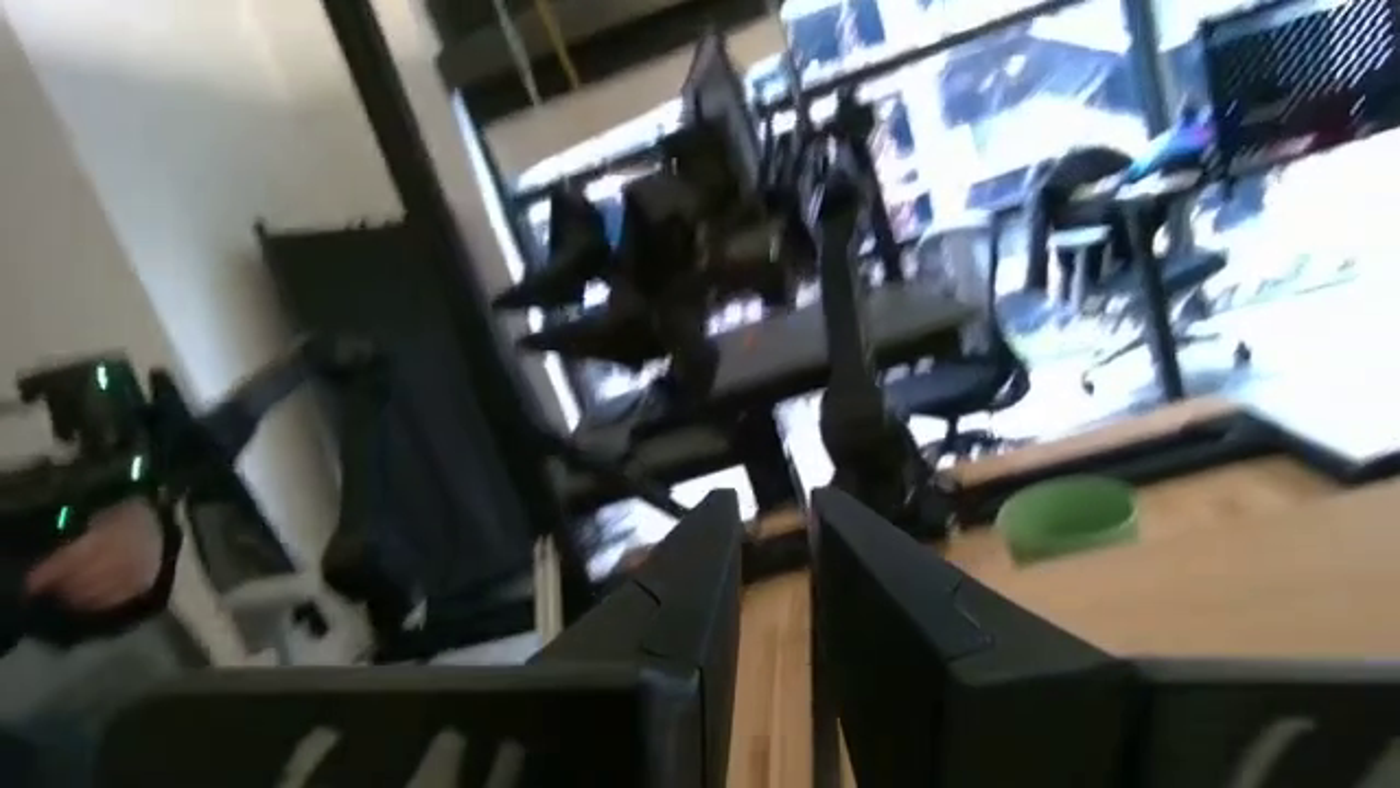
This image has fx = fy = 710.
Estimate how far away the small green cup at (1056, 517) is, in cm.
46.1
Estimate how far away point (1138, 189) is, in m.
2.341
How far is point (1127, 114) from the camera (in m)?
3.268
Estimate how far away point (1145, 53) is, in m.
3.214
